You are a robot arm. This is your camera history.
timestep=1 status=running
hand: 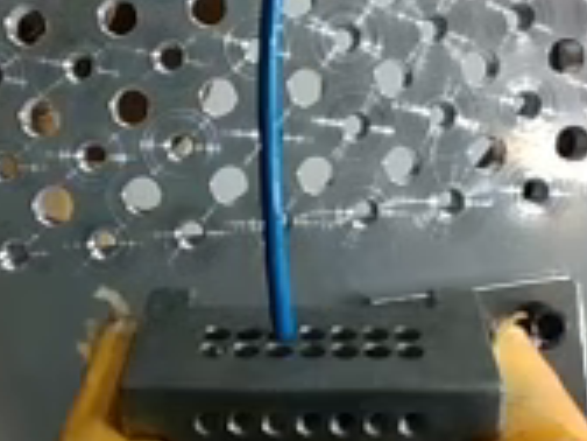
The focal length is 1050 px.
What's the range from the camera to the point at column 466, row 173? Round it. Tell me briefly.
Its depth is about 24 centimetres.
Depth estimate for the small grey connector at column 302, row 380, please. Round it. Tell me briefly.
Estimated at 11 centimetres.
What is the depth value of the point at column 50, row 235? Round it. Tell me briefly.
About 24 centimetres from the camera.
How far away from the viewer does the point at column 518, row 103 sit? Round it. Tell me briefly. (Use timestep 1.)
Maybe 24 centimetres.
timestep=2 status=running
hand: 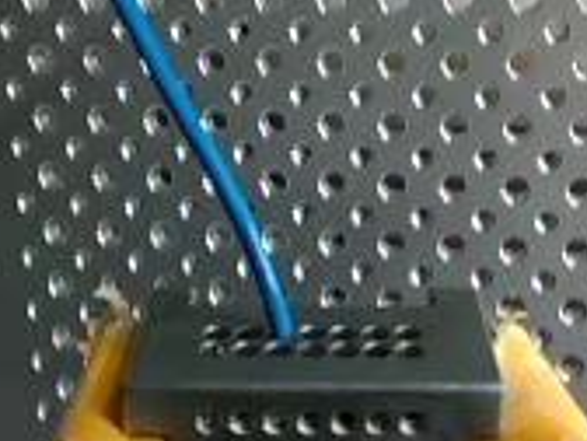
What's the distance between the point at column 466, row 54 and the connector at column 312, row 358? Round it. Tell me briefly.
That's roughly 23 centimetres.
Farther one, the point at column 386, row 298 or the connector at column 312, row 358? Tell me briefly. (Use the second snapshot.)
The point at column 386, row 298.
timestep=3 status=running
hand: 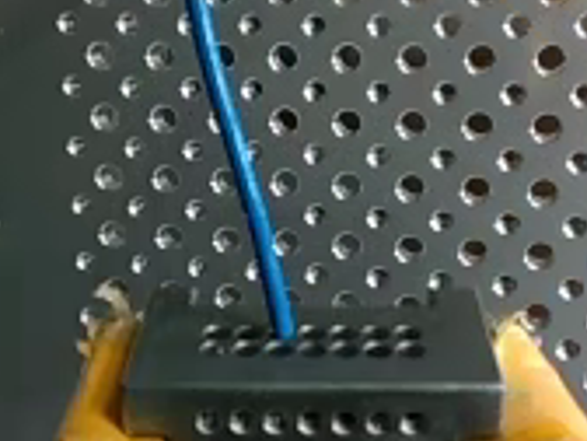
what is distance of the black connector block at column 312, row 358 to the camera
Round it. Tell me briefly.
The depth is 12 centimetres.
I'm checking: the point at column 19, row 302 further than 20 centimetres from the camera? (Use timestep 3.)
yes
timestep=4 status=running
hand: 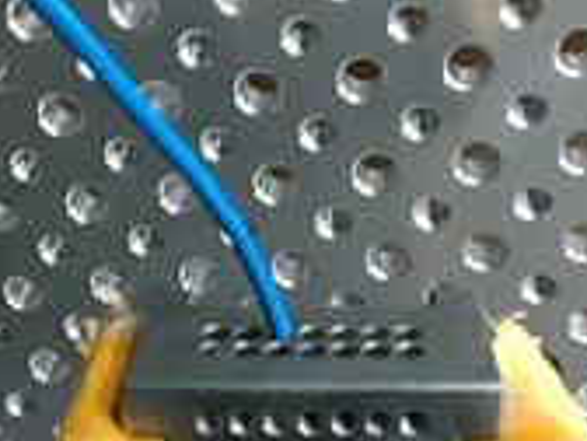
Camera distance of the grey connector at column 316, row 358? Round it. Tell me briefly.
The camera is 12 centimetres from the grey connector at column 316, row 358.
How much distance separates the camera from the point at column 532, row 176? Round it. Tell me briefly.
Depth: 21 centimetres.
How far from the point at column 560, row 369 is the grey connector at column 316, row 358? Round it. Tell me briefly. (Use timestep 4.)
It's about 13 centimetres.
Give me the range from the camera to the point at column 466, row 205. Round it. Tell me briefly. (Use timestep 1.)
Close to 24 centimetres.
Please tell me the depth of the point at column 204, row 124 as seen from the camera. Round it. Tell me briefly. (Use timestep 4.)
I'd estimate 21 centimetres.
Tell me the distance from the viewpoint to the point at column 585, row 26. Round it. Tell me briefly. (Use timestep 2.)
It's roughly 32 centimetres from the lens.
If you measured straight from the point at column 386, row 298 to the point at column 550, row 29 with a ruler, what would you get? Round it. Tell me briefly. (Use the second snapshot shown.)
It's about 11 centimetres.
